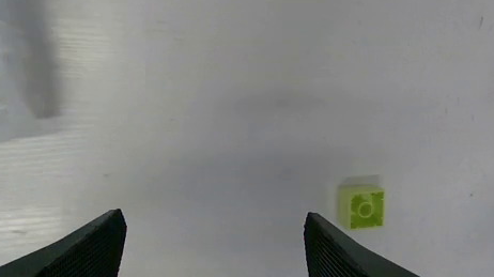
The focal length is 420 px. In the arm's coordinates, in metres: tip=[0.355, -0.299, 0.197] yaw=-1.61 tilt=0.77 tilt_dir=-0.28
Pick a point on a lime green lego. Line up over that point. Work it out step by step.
Lime green lego: pixel (360, 202)
Spot straight below the gripper: (173, 159)
Gap right in the image ~ 0.154 m
Gap up in the image ~ -0.037 m
Image right, in the arm's axes = (cos(yaw), sin(yaw)) = (cos(-1.61), sin(-1.61)) = (-0.039, -0.999)
Image up, in the arm's axes = (-sin(yaw), cos(yaw)) = (0.999, -0.039)
Move = gap right * image right + gap up * image up = 0.154 * (-0.039, -0.999) + (-0.037) * (0.999, -0.039) = (-0.043, -0.152) m
New position = tip + move = (0.355, -0.299) + (-0.043, -0.152) = (0.312, -0.451) m
Length of the move = sqrt((-0.043)**2 + (-0.152)**2) = 0.158 m
Already lined up (within 0.02 m)? 0.158 >= 0.02, so no
